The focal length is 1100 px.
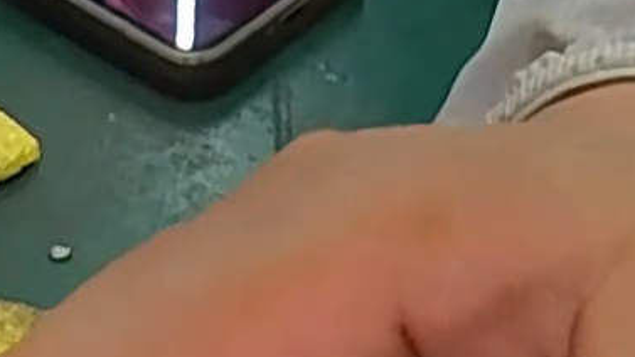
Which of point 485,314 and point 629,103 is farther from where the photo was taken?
point 629,103

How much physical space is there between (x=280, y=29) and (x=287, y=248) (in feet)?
0.581

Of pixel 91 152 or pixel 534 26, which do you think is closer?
pixel 534 26

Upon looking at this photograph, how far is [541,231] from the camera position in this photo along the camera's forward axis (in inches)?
4.51

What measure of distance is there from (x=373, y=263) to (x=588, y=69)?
0.076 metres

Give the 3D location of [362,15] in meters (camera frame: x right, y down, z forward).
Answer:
(0.012, -0.043, 0.297)

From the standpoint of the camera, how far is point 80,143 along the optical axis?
0.253 meters

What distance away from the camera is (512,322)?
114mm

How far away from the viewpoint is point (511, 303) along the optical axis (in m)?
0.113

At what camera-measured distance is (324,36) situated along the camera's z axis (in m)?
0.284

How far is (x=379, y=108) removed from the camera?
10.98 inches

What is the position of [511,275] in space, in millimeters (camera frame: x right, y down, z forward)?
(20, 10, 113)

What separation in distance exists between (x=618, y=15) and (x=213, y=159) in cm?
10.5

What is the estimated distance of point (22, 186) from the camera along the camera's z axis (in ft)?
0.787

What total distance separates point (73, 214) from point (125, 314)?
144 mm

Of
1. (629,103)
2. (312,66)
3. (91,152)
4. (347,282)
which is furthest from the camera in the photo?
(312,66)

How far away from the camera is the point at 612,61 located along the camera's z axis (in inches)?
6.59

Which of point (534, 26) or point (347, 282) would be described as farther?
point (534, 26)

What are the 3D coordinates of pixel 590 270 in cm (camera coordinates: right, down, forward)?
(2.8, 0.9, 11.5)

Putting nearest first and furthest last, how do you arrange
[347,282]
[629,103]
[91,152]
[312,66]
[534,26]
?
[347,282]
[629,103]
[534,26]
[91,152]
[312,66]

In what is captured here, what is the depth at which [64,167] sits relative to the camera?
0.809ft

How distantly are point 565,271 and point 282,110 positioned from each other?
158 millimetres
